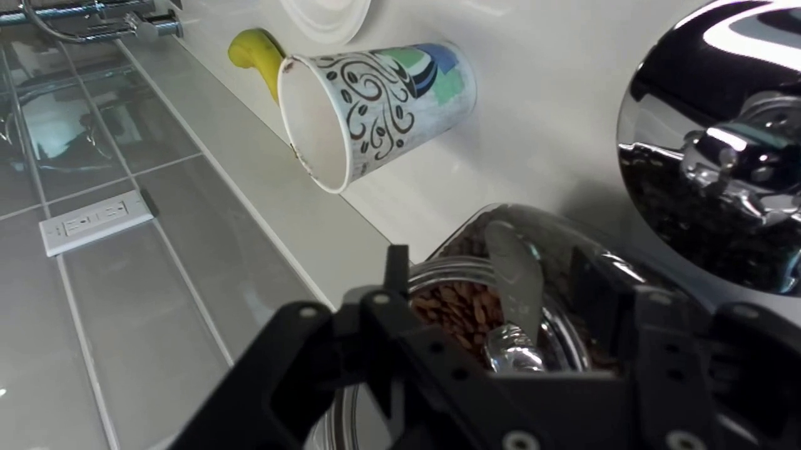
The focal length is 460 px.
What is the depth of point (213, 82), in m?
0.840
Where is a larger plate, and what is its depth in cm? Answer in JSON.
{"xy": [329, 19], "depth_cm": 42.2}
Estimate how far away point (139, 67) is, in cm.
90.2
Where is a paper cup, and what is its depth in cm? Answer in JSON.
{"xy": [371, 102], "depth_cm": 26.5}
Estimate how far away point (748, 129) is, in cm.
18.5
